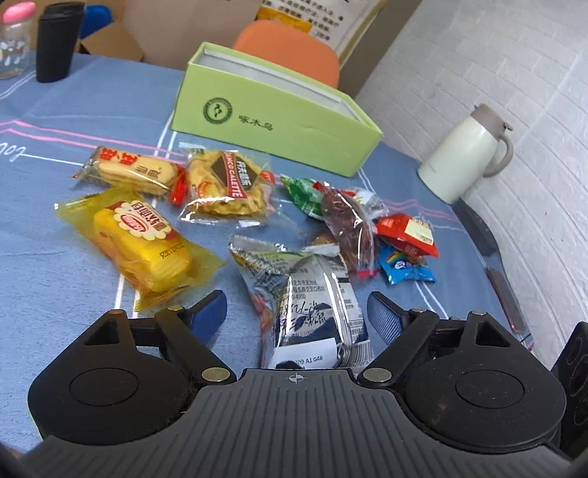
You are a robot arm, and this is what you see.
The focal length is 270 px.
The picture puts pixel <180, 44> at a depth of 65.1 centimetres.
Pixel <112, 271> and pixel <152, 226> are 5.3 centimetres apart.
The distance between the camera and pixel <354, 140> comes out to 36.8 centimetres.
